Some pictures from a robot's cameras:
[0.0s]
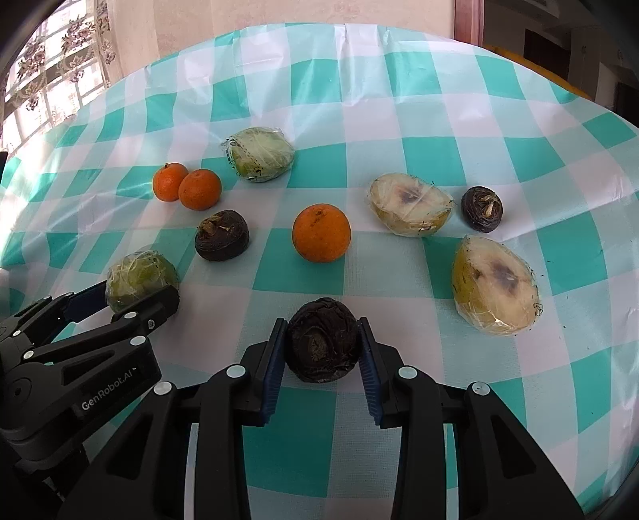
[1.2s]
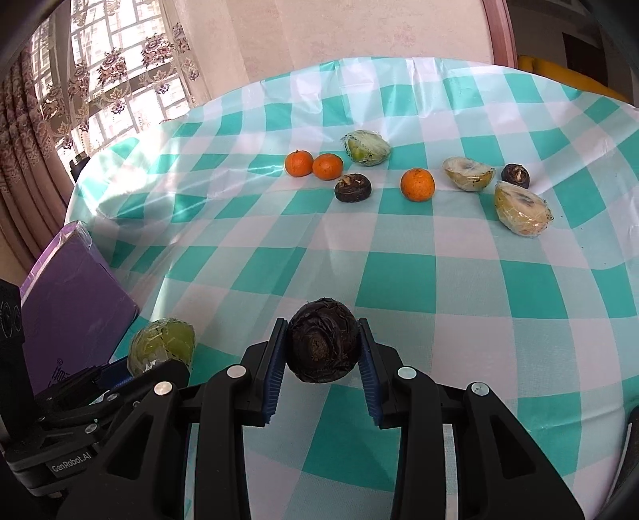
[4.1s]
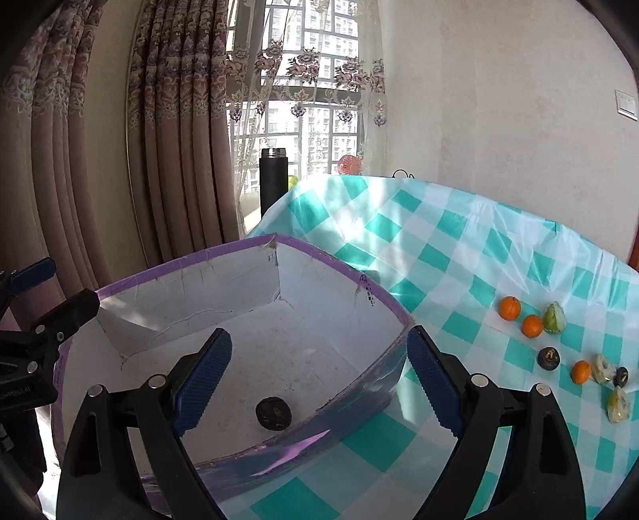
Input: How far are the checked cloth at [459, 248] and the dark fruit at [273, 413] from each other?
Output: About 17.5 inches apart.
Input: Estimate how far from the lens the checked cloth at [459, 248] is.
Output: It's roughly 17.5 inches from the lens.
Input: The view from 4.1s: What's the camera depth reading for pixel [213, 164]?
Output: Somewhere near 27.9 inches.
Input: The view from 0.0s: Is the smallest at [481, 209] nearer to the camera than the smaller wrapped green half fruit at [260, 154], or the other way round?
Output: The smallest, by the look of it.
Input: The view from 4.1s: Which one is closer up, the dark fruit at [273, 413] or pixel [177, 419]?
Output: Pixel [177, 419].
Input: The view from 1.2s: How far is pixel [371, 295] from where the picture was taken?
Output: Roughly 6.8 inches from the viewpoint.
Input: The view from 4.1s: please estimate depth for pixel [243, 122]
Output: 33.1 inches, roughly.
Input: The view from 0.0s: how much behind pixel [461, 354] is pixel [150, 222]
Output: Just about 3.6 inches.
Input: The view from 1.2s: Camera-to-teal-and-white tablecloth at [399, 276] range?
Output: Looks like 7.1 inches.
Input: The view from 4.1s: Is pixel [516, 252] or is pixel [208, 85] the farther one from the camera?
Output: Pixel [208, 85] is the farther one.
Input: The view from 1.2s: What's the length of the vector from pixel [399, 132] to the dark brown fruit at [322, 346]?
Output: It's about 14.0 inches.
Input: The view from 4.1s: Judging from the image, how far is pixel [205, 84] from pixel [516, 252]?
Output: Estimated: 37.3 inches.
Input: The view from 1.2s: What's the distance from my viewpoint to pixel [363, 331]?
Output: It's 4.2 inches away.
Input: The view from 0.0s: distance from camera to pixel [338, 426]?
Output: Approximately 3.9 inches.
